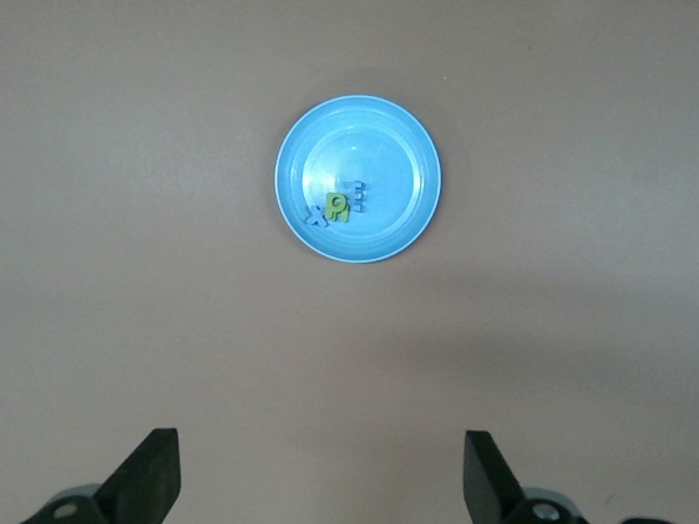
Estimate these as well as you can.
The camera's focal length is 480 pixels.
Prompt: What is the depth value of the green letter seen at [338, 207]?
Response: 60.0cm.

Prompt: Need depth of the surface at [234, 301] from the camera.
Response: 62.1cm.

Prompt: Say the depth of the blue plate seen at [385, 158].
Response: 59.7cm.

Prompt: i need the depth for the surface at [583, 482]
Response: 64.1cm.

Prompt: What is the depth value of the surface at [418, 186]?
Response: 59.6cm.

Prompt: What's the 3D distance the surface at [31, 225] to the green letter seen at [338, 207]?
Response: 39.2cm.

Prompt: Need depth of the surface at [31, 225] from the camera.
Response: 61.3cm.

